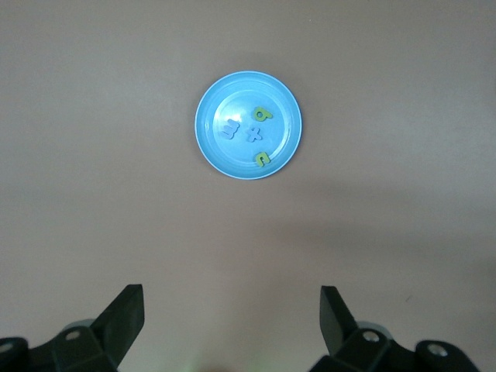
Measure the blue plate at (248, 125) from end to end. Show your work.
Real size ≈ 19.9 cm
Endpoints: (248, 70), (248, 179)
Apparent size = 179 - 70 = 109 px
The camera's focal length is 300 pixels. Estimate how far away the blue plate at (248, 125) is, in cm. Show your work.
Distance from the camera = focal length · real size / apparent size = 300 · 19.9 / 109 = 54.8 cm
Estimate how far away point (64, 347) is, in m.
0.098
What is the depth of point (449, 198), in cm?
60.4
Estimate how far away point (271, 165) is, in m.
0.581
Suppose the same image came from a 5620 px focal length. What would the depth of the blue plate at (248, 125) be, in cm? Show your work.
Distance from the camera = focal length · real size / apparent size = 5620 · 19.9 / 109 = 1026.0 cm
